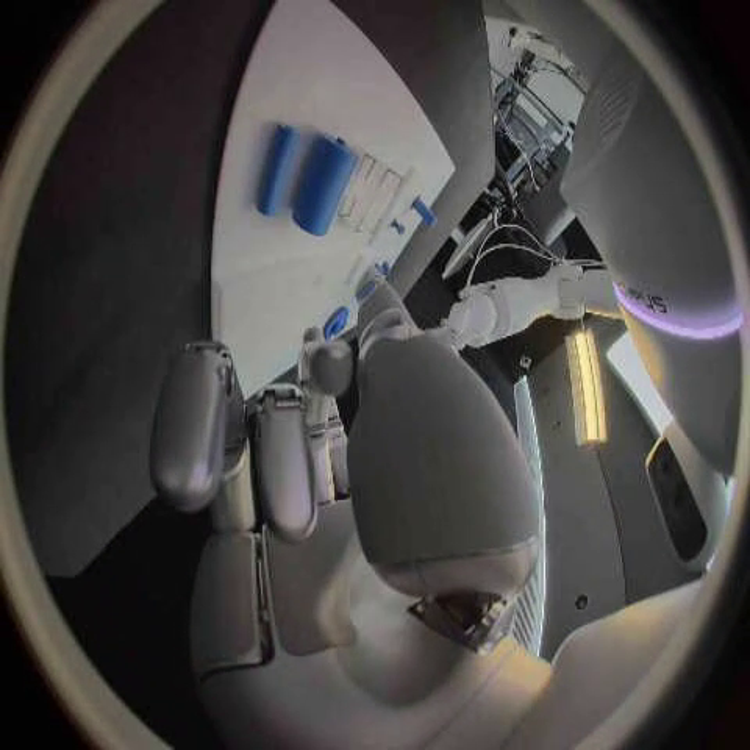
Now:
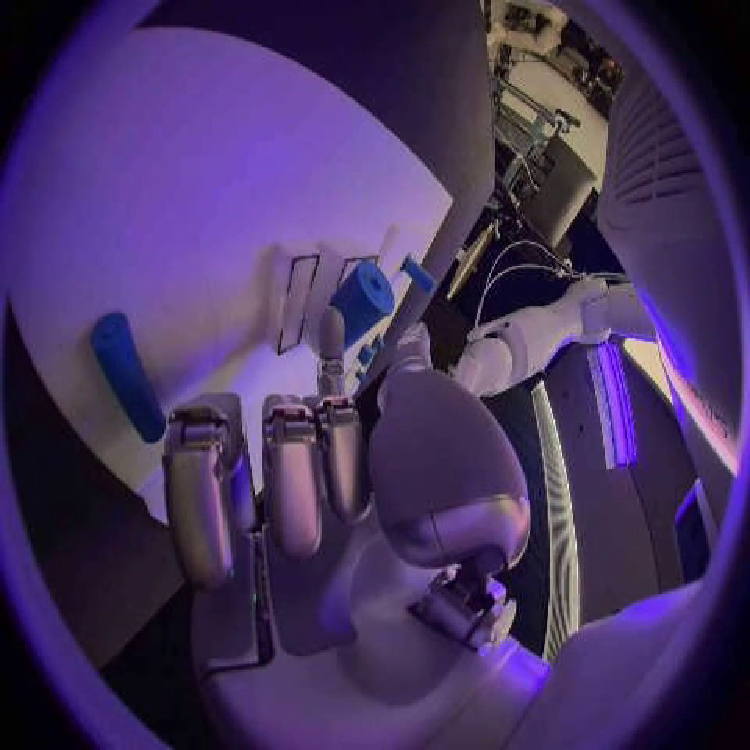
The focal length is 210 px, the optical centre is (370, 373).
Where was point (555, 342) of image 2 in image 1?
[535, 311]
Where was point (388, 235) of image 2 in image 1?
[405, 175]
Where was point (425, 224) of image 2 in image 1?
[431, 180]
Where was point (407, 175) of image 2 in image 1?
[423, 136]
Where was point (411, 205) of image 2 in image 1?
[423, 160]
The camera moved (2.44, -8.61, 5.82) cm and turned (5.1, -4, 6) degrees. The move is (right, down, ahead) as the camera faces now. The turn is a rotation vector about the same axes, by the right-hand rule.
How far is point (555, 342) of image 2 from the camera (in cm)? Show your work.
In image 1: (535, 311)
Lens distortion: too large to triangulate
Depth by eye ≈ 34.2 cm
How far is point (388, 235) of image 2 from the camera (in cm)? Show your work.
In image 1: (405, 175)
Lens distortion: too large to triangulate
Depth by eye ≈ 18.6 cm
